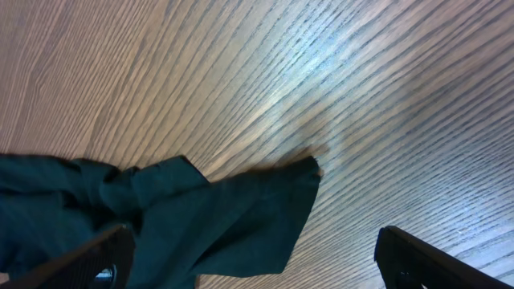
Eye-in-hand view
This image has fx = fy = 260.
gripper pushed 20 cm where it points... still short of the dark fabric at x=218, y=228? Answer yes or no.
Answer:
no
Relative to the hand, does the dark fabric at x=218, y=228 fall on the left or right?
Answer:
I'm going with left.
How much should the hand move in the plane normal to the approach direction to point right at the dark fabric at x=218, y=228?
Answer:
It's 3.2 cm left and 9.2 cm down in the gripper's frame.
